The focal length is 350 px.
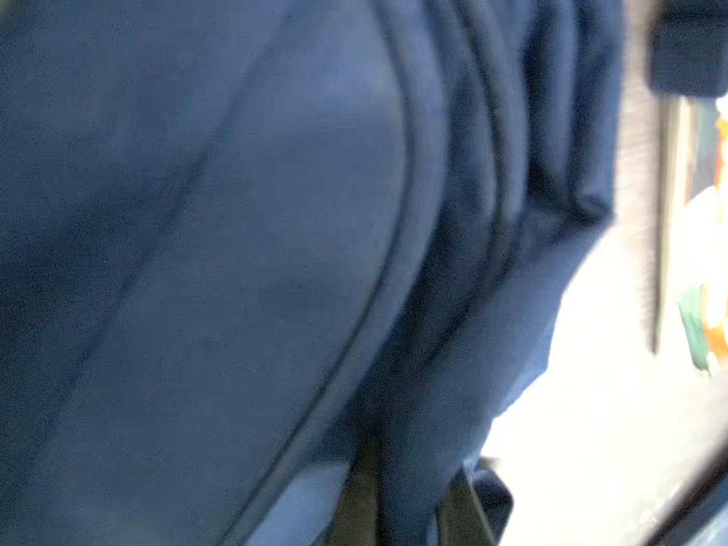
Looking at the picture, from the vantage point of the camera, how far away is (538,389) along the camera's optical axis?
0.431ft

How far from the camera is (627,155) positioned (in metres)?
0.101

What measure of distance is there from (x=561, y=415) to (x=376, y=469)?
0.325 ft

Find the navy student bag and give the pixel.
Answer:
(162, 287)

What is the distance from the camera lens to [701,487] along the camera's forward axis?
0.527 feet

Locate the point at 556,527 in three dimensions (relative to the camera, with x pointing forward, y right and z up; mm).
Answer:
(160, 93, -114)

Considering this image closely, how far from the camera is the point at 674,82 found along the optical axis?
8.7cm

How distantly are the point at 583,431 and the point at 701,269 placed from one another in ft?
0.249

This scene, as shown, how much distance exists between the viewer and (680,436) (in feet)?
0.484

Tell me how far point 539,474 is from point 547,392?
4.1 cm

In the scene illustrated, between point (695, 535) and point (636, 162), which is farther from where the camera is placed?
point (695, 535)

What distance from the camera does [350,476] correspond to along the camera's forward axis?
3.10 inches

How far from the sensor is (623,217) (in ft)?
0.357

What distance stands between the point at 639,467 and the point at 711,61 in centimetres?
16.0

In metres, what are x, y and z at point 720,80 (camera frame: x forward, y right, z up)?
(0.078, 0.092, 0.046)

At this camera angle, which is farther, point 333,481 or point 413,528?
point 333,481

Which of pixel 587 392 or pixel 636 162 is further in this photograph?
pixel 587 392

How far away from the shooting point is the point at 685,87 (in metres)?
0.085
